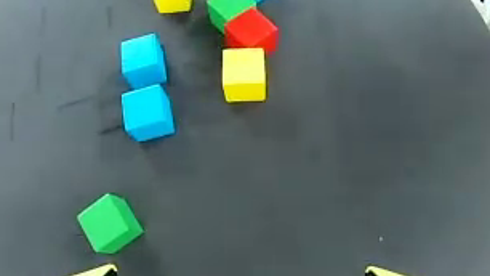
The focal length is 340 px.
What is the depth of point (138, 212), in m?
0.242
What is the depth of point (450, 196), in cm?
22.8
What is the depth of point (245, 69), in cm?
23.6
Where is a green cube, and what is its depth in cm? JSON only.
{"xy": [108, 222], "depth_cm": 21.2}
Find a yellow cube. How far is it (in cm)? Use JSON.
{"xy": [244, 73], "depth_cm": 23.5}
